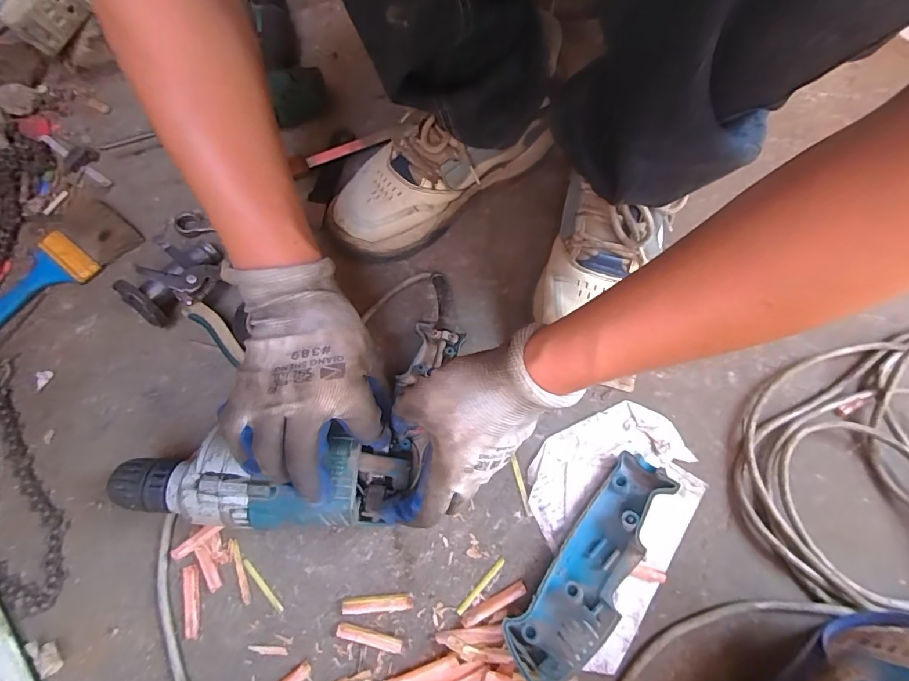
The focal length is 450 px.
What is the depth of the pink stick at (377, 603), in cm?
34.9
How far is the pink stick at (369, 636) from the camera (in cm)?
33.9
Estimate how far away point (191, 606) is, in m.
0.348
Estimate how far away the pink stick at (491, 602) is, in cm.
34.5
